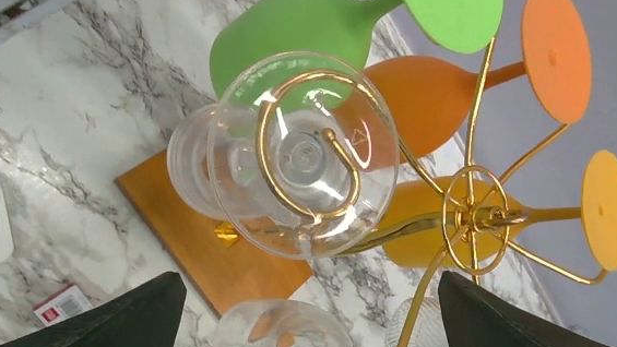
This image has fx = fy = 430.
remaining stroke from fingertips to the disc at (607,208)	9.9cm.
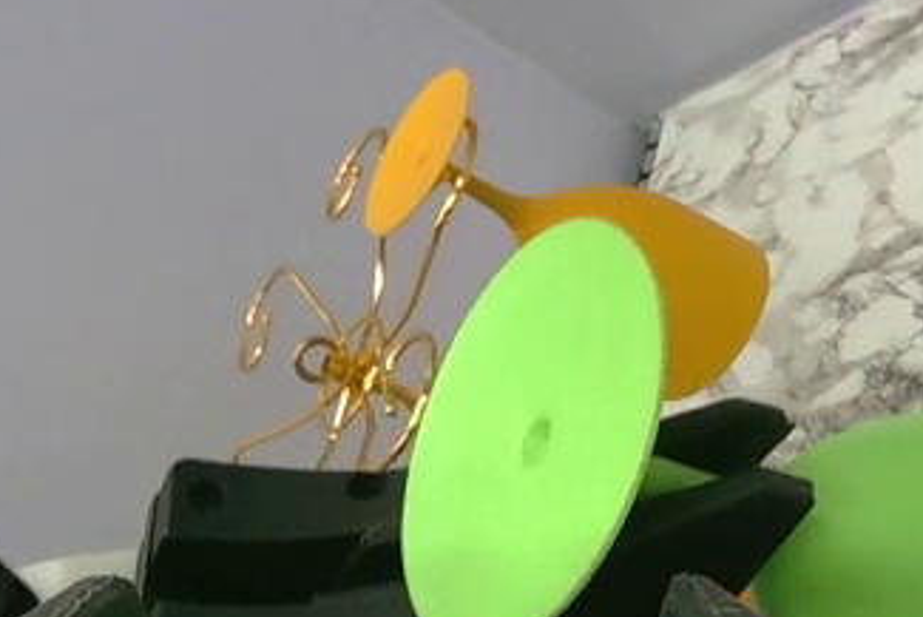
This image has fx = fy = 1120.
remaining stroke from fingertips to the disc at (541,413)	4.6cm.
